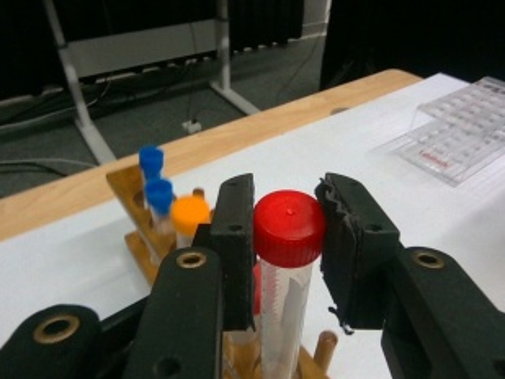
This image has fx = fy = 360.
Is a small leftward camera yaw a good way to centre the blue cap seen at column 157, row 187? yes
Does dragging the blue cap seen at column 157, row 187 leftward take it away from the middle of the image? yes
